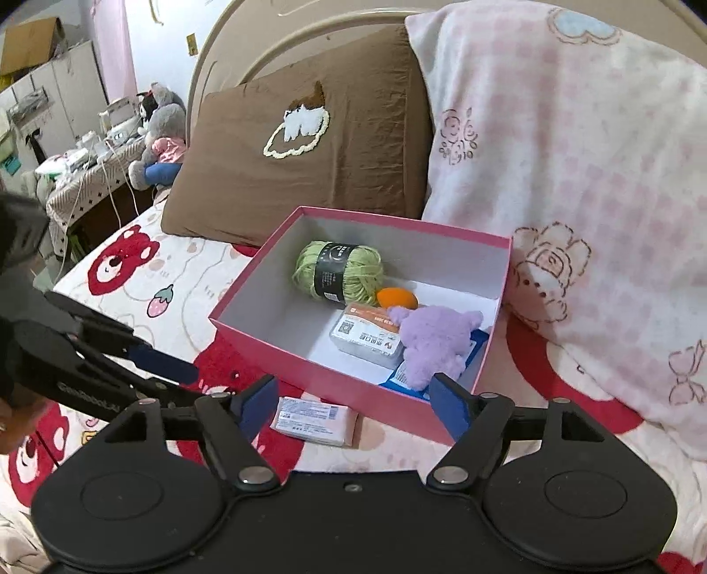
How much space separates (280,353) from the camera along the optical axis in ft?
1.00

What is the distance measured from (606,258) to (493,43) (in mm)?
249

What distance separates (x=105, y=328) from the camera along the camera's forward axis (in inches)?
7.68

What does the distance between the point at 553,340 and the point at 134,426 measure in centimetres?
41.0

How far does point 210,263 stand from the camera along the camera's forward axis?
59.5cm

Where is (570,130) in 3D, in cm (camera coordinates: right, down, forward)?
(21.1, -16.9, 23.3)

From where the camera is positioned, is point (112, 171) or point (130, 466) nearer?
point (130, 466)

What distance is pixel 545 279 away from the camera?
32.0cm

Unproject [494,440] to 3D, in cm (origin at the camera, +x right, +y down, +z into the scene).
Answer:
(3.4, 3.2, 6.8)

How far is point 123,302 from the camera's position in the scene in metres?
0.57

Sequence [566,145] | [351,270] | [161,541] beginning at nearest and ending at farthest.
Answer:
[161,541] → [566,145] → [351,270]

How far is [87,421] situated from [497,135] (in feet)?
2.27

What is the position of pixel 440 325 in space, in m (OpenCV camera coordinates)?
(0.093, 0.020, 0.338)

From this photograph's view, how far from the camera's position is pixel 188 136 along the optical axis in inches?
38.82

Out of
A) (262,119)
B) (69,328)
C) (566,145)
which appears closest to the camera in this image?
(69,328)

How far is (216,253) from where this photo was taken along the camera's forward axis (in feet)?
2.00

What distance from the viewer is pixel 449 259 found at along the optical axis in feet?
1.29

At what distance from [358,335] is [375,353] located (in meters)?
0.03

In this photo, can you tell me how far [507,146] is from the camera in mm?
286

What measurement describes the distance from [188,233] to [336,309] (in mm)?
438

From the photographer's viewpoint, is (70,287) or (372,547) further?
(70,287)

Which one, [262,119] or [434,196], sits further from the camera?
[262,119]

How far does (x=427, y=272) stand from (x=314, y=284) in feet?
0.49
